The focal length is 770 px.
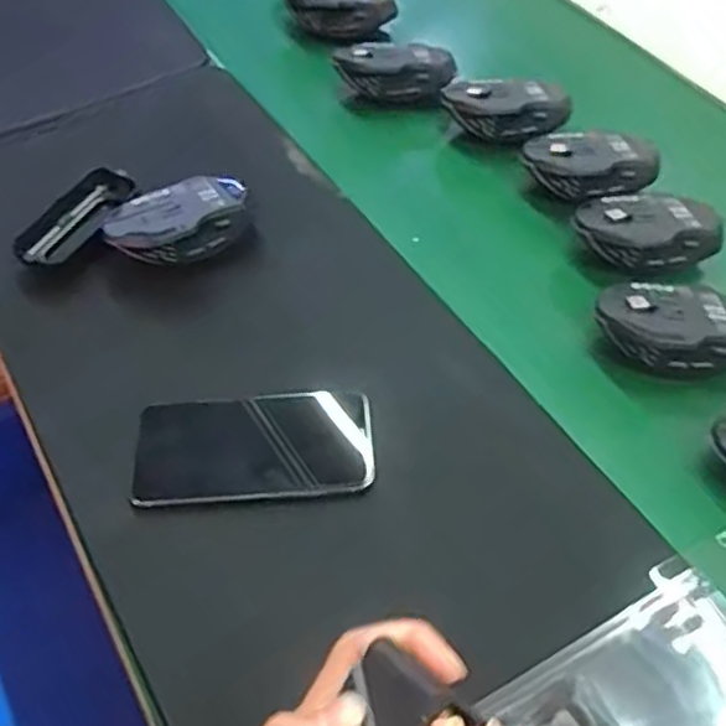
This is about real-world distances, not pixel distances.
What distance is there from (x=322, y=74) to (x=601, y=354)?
1.455ft

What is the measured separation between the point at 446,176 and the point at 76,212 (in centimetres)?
32.9

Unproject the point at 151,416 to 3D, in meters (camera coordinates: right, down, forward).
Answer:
(-0.145, 0.037, 0.530)

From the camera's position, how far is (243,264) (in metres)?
0.635

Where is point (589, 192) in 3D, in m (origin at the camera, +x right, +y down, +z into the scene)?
(0.186, -0.140, 0.634)

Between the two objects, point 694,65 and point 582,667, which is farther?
point 694,65

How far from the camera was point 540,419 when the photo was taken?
55.3 centimetres

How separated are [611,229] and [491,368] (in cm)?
14.2

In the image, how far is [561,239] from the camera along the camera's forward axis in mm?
642

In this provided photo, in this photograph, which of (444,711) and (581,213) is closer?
(444,711)

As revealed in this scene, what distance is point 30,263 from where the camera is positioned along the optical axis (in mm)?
608

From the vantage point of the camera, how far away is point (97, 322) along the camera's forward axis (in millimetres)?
615

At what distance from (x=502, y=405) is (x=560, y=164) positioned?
220 mm

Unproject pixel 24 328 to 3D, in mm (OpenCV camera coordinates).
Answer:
(-263, -26, 596)

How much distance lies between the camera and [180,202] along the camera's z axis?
23.79 inches

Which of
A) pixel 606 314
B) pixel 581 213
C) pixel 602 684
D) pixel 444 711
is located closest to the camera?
pixel 444 711

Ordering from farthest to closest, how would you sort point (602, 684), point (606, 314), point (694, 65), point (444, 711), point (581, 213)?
1. point (694, 65)
2. point (581, 213)
3. point (606, 314)
4. point (602, 684)
5. point (444, 711)

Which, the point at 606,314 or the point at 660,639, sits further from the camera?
the point at 606,314

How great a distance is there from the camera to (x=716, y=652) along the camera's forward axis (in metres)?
0.375

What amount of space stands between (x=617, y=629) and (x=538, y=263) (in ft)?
1.109

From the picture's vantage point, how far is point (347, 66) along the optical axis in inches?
28.58

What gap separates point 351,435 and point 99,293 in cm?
25.4

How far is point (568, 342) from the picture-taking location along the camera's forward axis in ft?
1.972
